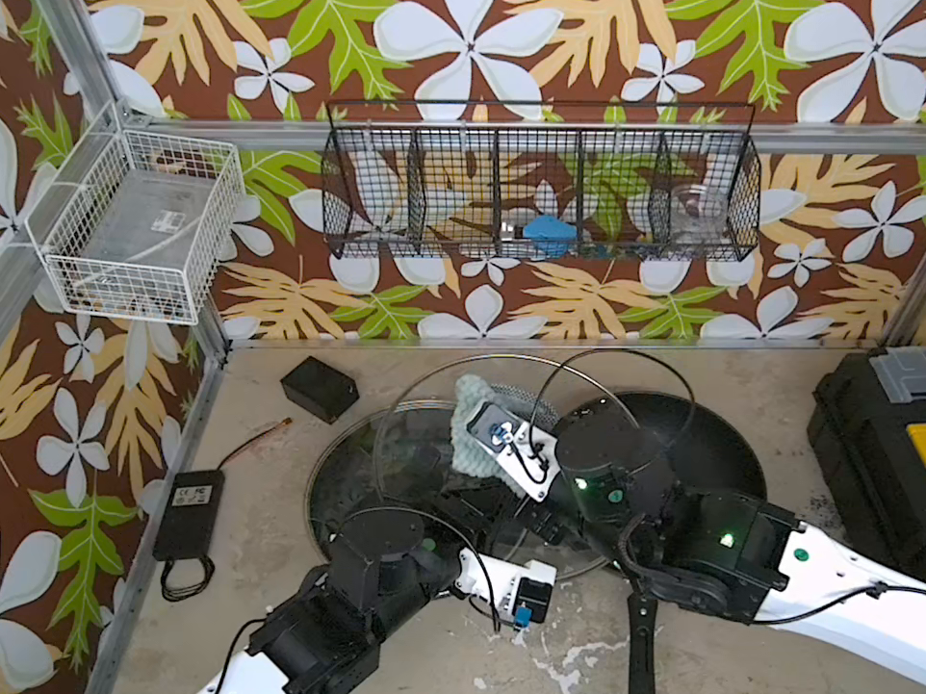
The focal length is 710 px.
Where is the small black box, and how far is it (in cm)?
(312, 384), 114.6 cm
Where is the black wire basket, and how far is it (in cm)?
(586, 183), 99.6 cm
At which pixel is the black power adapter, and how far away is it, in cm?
(191, 517), 100.1 cm
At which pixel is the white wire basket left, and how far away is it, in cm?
(139, 224), 87.1 cm
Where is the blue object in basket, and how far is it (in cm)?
(553, 234), 95.2 cm
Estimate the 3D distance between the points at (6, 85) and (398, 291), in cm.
57.5
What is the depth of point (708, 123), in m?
0.95
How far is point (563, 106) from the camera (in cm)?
93.0
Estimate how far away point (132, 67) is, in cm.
89.8
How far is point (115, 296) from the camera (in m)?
0.80
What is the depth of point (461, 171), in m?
0.99
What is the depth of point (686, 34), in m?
0.86
